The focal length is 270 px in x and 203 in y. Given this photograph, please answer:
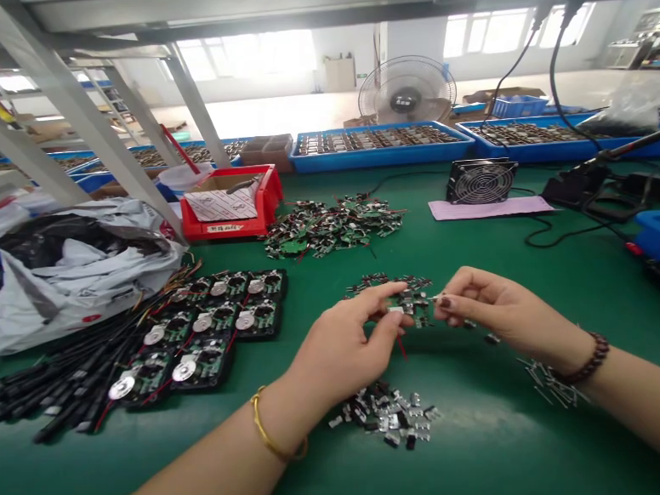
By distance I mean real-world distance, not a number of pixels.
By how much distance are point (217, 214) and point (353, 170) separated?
0.485 metres

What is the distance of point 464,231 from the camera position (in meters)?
0.502

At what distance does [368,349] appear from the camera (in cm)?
23.5

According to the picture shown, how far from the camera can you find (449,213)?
55.9 centimetres

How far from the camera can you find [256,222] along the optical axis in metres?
0.522

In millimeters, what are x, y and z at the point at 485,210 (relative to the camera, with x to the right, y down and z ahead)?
(321, -102, 547)

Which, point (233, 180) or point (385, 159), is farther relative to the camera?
point (385, 159)

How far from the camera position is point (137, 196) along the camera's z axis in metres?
0.445

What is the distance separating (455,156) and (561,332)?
75.8 centimetres

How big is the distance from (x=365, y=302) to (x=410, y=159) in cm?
70.7

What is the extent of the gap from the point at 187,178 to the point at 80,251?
13.61 inches

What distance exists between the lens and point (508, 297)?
0.833 ft

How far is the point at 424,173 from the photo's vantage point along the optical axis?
2.530ft

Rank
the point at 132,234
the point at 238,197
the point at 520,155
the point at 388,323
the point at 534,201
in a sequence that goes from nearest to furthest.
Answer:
the point at 388,323 → the point at 132,234 → the point at 238,197 → the point at 534,201 → the point at 520,155

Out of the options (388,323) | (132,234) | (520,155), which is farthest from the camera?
(520,155)

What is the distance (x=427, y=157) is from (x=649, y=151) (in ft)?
1.494

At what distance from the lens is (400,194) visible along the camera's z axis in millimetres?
676

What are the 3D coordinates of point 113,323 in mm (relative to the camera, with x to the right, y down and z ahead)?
(-303, 138, 416)

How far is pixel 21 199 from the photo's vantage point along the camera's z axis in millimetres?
624

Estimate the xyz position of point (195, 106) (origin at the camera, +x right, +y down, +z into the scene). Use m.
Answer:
(-0.307, -0.427, 0.588)

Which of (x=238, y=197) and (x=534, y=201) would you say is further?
(x=534, y=201)

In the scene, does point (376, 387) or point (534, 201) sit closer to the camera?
point (376, 387)

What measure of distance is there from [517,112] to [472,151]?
122.21 inches
